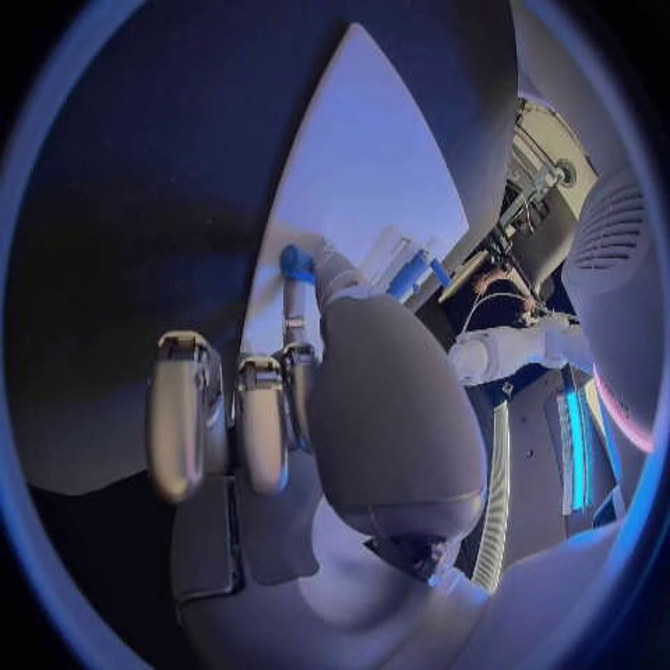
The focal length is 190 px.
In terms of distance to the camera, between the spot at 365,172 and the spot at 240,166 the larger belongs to the spot at 365,172.
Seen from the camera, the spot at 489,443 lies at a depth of 66.9 in.
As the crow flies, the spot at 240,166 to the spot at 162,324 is 3.4 in.
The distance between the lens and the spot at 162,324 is 3.4 in.
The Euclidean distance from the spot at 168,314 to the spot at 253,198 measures 2.9 in.
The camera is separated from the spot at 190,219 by 2.4 in.
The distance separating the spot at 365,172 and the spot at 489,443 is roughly 109.6 in.
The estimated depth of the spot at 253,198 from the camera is 2.9 in.
